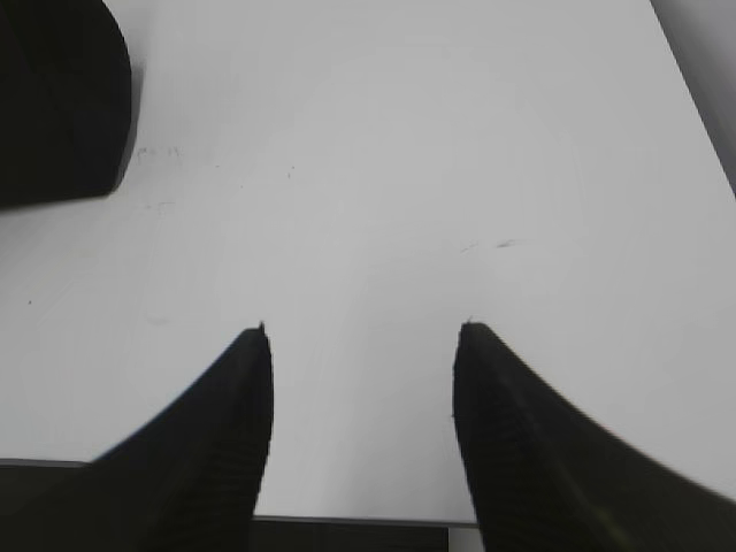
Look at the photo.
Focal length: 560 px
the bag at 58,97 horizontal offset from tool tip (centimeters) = left: 18.9
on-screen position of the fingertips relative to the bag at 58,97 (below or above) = below
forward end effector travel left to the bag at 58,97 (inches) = 10.8
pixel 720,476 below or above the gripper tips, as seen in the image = below
